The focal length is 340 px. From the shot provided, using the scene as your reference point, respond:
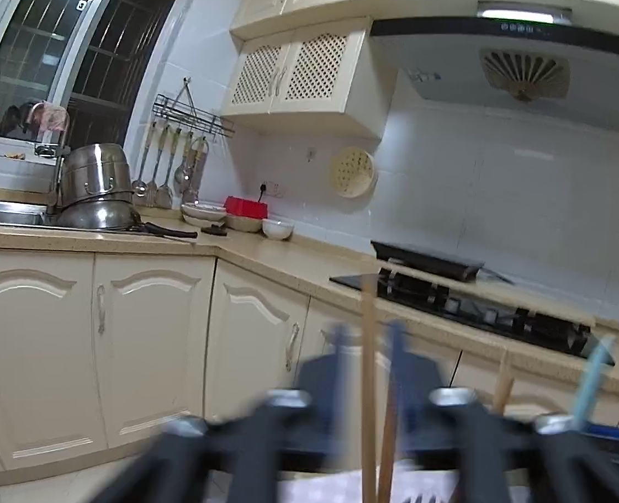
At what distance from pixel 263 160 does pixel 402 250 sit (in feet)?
3.874

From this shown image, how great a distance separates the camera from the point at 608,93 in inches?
25.23

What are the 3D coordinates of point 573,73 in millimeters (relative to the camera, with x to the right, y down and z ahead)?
(745, -531, 665)

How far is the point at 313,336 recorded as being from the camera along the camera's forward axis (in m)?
0.870

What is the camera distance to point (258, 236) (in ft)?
5.165

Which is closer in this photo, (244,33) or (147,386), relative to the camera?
(147,386)

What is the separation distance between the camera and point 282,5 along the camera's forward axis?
4.007ft

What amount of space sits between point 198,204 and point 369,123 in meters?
0.890

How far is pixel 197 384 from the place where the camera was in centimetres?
116.6

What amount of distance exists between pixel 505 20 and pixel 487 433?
3.181 feet

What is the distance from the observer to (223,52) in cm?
148.1

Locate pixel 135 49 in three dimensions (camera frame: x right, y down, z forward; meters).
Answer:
(-0.909, -0.968, 1.302)

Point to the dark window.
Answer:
(85, 42)

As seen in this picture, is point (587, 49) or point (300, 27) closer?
point (587, 49)

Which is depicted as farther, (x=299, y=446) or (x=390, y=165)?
(x=390, y=165)

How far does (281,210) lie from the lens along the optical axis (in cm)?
172.6

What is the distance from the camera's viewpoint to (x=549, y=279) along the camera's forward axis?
0.976 meters

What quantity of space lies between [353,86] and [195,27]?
2.891 feet
